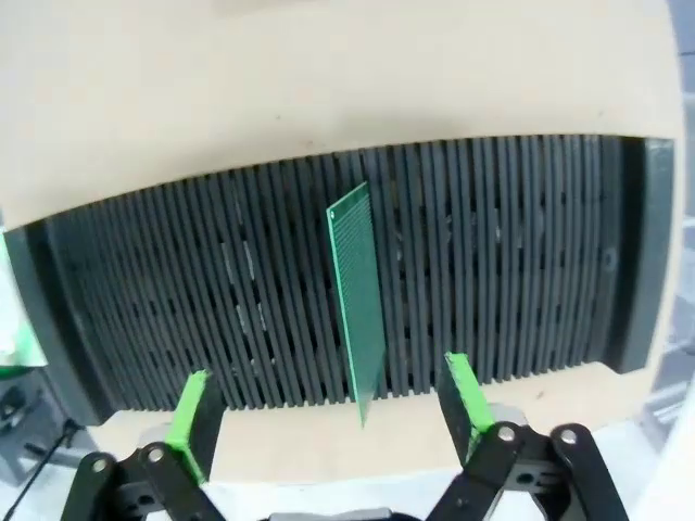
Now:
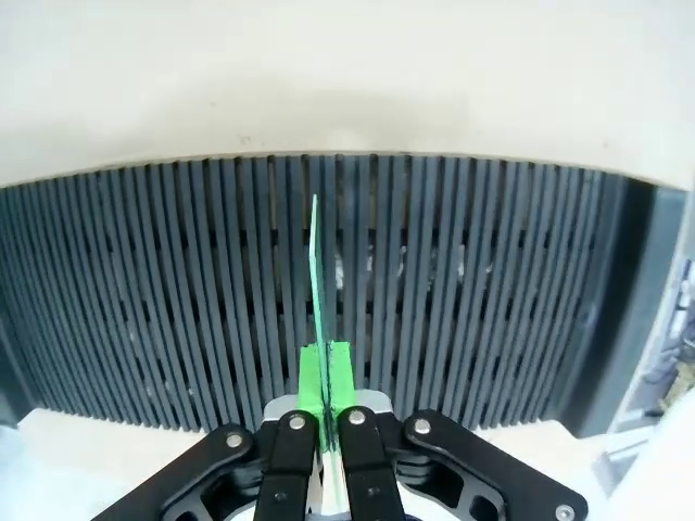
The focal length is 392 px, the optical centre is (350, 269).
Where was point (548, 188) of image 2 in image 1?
[557, 154]
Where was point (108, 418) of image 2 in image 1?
hidden
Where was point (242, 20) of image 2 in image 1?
[291, 48]
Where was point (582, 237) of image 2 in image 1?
[593, 192]
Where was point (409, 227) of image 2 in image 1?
[452, 200]
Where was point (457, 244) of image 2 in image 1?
[492, 211]
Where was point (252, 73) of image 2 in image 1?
[305, 91]
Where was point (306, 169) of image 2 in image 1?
[363, 163]
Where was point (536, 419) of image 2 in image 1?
[581, 362]
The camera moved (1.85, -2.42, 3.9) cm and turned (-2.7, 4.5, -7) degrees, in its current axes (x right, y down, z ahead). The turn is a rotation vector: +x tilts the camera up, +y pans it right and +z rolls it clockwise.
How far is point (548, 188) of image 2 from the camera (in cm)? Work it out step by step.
Match in image 1: (557, 154)
Lens distortion: too large to triangulate
Depth by eye ~ 17.7 cm
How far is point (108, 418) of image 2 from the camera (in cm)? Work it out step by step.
Match in image 1: hidden, so can't triangulate
Depth by eye ~ 24.4 cm
